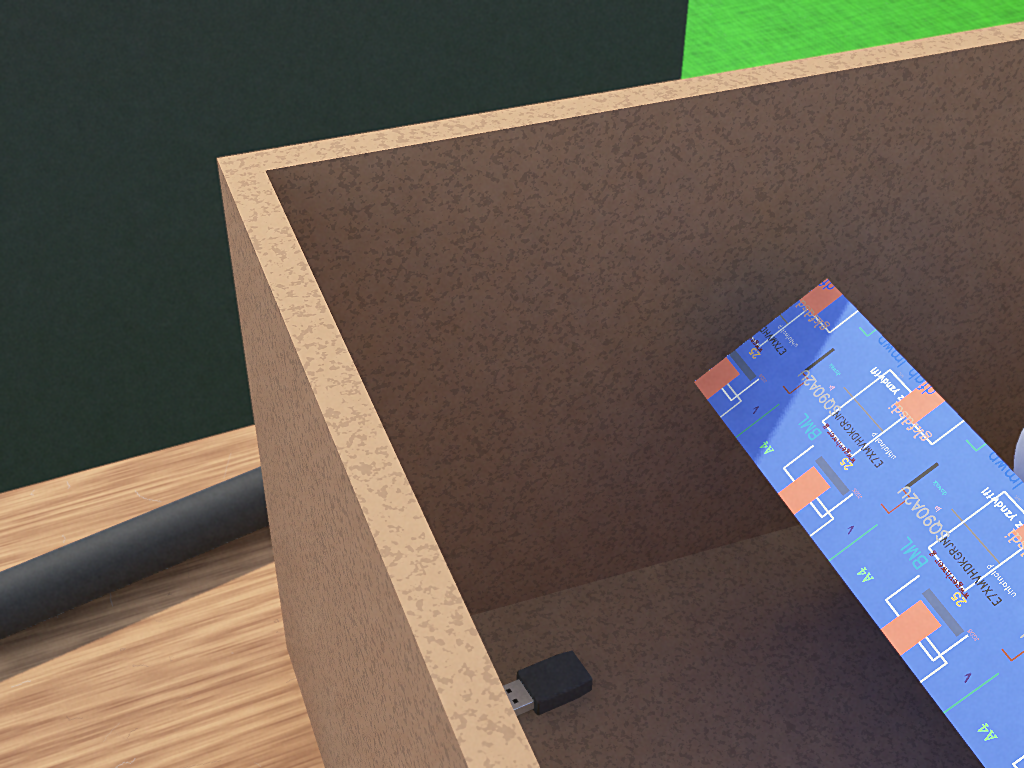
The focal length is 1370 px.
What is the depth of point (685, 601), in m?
0.560
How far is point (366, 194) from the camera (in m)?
0.417
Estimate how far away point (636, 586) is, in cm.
56.6
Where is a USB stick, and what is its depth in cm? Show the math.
Location: (549, 684)
Opposite edges: (539, 662), (557, 706)
Size in the image = √((557 − 539)² + (706 − 662)²) = 48 px
Real size ≈ 1.8 cm
Depth = focal length × real size / size in the image = 1370 × 1.8 / 48 = 51.4 cm
